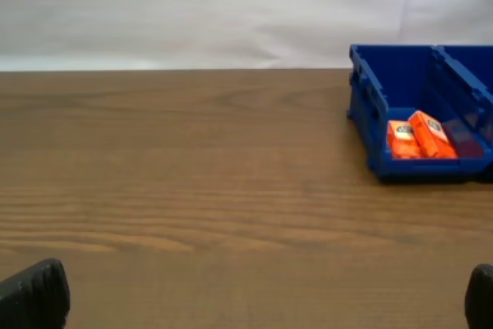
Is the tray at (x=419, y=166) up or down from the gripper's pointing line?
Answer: Down.
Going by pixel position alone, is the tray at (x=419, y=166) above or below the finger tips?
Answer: Above.
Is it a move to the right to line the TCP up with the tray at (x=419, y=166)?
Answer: Yep
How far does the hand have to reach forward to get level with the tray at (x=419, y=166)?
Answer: 25.1 centimeters forward.
